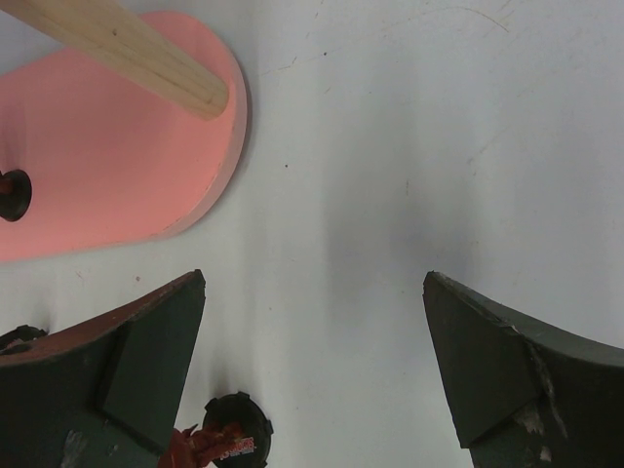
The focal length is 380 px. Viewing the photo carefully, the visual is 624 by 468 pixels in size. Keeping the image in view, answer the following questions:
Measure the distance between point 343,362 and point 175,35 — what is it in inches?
10.44

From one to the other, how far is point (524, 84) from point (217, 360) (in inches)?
10.72

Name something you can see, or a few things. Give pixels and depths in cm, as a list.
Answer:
- bottom board [107, 145]: 30.1 cm
- wooden shelf post [127, 48]: 18.5 cm

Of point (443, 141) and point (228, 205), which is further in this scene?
point (228, 205)

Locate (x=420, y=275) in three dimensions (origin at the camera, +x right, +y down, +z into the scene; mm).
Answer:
(64, 24, 233)

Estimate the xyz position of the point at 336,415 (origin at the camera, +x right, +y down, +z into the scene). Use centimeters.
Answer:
(1.3, 11.6, 24.6)

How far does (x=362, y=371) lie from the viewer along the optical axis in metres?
0.24

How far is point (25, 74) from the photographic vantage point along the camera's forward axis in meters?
0.35

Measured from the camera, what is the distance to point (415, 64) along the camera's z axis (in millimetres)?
244

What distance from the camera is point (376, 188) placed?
24.8cm

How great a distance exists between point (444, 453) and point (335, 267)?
0.13 metres

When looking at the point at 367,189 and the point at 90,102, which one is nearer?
the point at 367,189

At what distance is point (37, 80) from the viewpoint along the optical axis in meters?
0.34

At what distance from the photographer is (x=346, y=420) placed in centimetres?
24.3

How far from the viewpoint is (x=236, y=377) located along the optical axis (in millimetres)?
275

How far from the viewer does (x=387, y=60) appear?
0.25 m

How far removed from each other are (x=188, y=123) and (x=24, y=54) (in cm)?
26.2

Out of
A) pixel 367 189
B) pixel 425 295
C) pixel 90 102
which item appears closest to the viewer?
pixel 425 295
